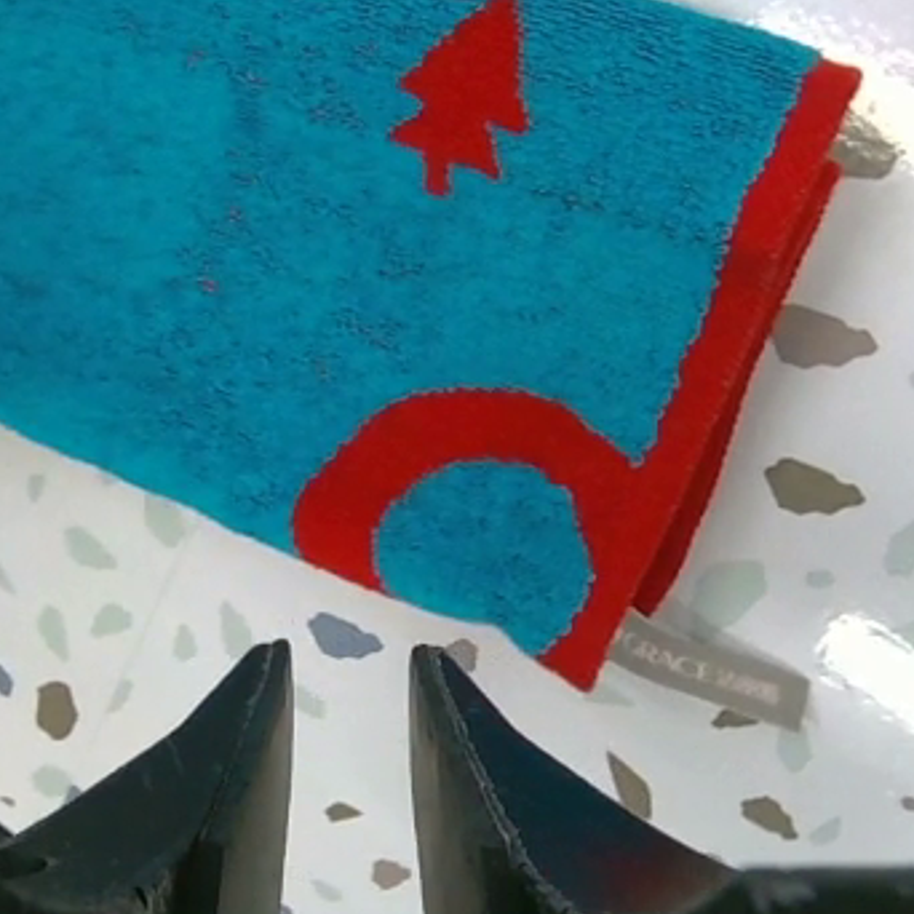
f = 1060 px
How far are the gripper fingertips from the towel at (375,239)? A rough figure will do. approx 11 cm
